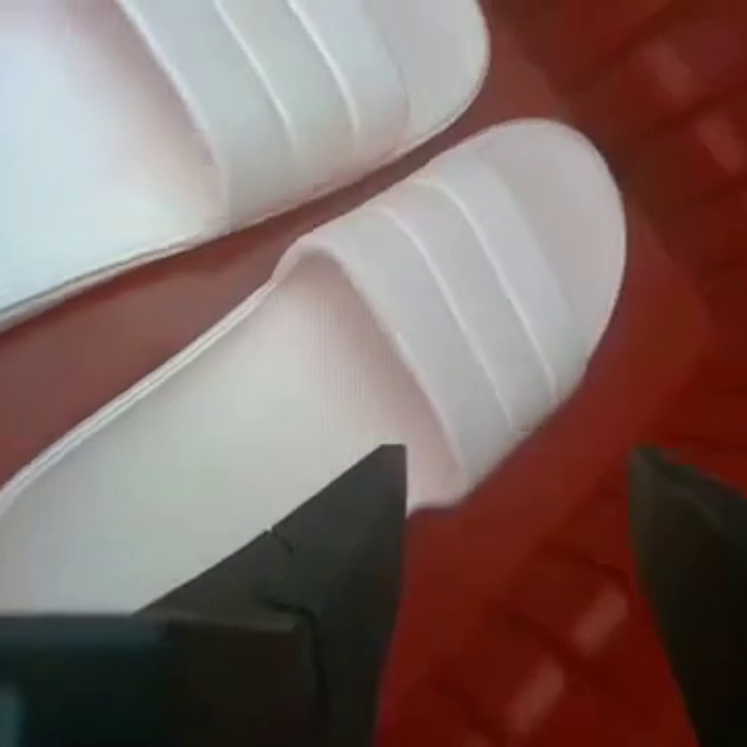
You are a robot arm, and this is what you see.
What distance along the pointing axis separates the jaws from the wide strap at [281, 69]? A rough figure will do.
About 122 millimeters, forward only.
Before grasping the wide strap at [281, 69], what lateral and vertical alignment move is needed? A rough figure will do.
It needs 65 millimeters to the left and 70 millimeters up.
